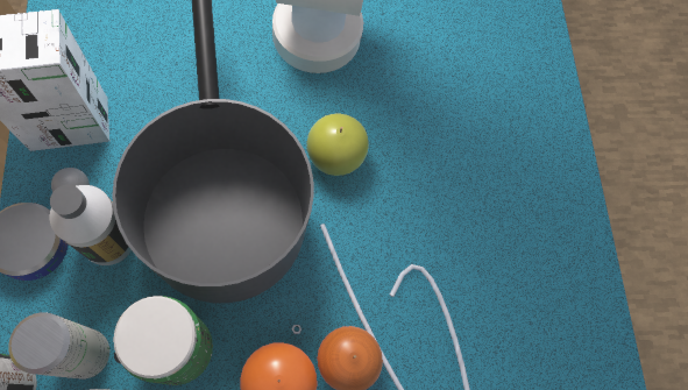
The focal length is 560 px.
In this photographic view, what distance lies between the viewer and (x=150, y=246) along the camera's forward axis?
63.0 cm

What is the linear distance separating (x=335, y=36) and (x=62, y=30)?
326 mm

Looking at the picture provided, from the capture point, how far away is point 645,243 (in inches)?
57.55

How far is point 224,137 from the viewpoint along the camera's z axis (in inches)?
25.84

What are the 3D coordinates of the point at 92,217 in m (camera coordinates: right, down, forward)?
(-0.246, 0.021, 0.524)

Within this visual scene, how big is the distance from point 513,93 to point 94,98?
527 mm

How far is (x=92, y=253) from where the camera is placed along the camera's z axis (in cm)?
56.6

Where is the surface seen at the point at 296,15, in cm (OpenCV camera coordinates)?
(-6.0, -21.8, 68.9)

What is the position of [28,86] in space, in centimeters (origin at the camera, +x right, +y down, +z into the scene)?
(-31.6, -10.9, 53.7)

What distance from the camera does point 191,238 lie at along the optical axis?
0.64 metres

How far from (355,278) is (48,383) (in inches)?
14.07

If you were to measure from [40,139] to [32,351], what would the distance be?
0.929ft

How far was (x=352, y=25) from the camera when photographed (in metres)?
0.73

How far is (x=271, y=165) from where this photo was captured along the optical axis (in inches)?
26.88

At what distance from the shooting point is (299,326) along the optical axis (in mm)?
619

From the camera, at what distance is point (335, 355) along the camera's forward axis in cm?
56.0
